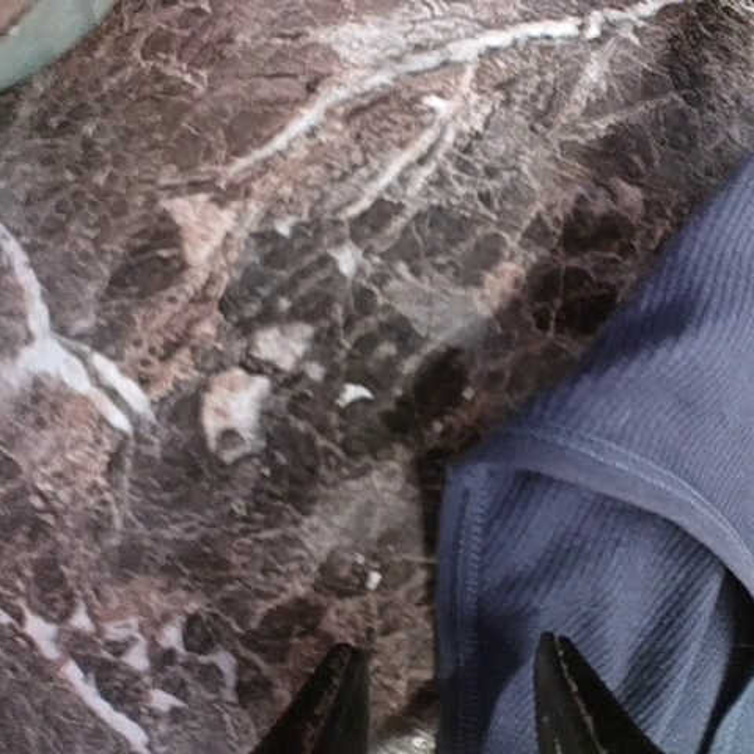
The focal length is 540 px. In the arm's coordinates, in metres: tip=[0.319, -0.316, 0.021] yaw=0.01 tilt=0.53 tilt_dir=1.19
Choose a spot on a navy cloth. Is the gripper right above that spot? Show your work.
Navy cloth: at (723, 509)
Where the gripper would land: (446, 655)
Error right in the picture: about 0.051 m
Error up in the picture: about 0.028 m
Picture right, in the arm's axes = (cos(yaw), sin(yaw)) = (cos(0.01), sin(0.01)) = (1.000, 0.010)
Picture up, in the arm's axes = (-sin(yaw), cos(yaw)) = (-0.010, 1.000)
Move = error right * picture right + error up * picture up = 0.051 * (1.000, 0.010) + 0.028 * (-0.010, 1.000) = (0.051, 0.029) m
New position = tip + move = (0.319, -0.316) + (0.051, 0.029) = (0.370, -0.287) m
Length of the move = sqrt(0.051^2 + 0.029^2) = 0.059 m
Lined up (within 0.02 m)? 0.059 >= 0.02, so no
